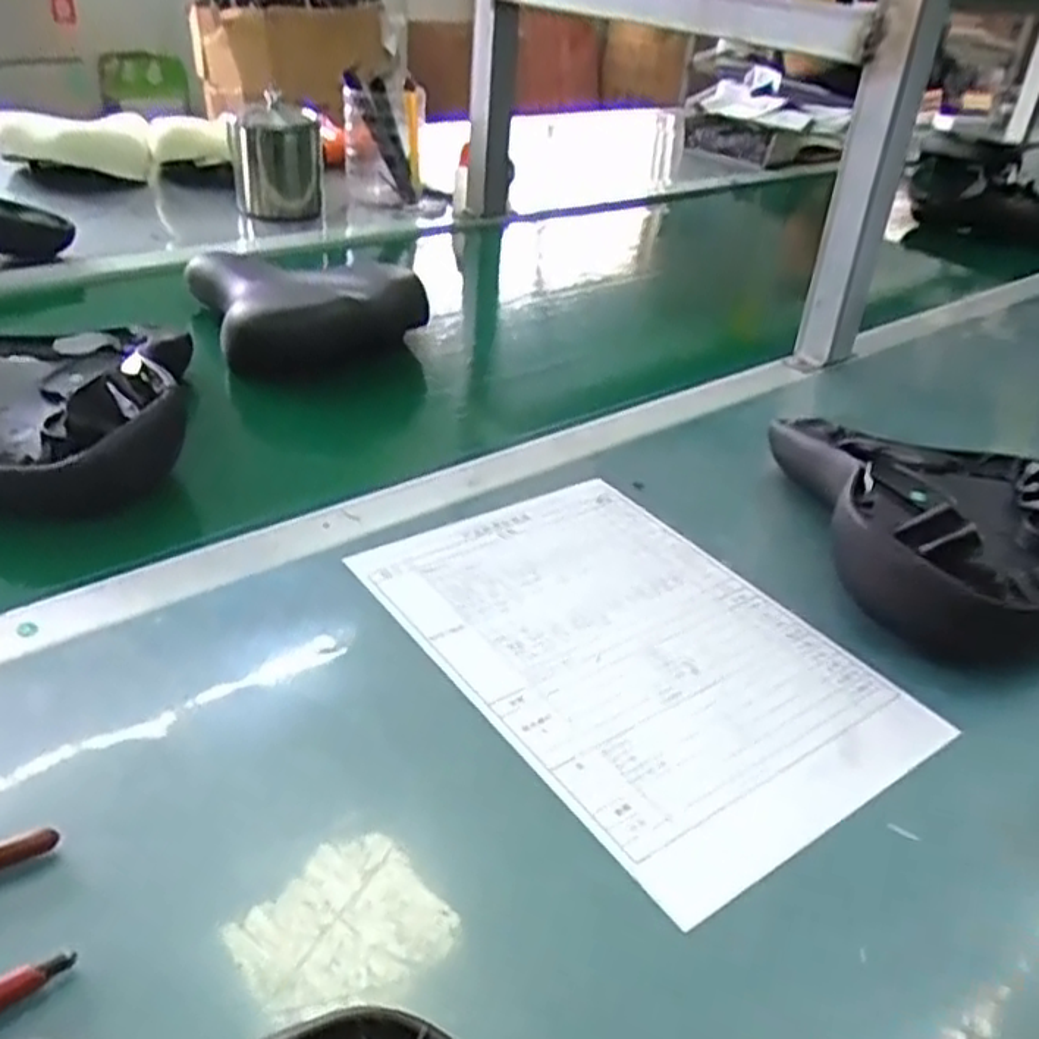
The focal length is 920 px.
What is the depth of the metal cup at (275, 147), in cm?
117.6
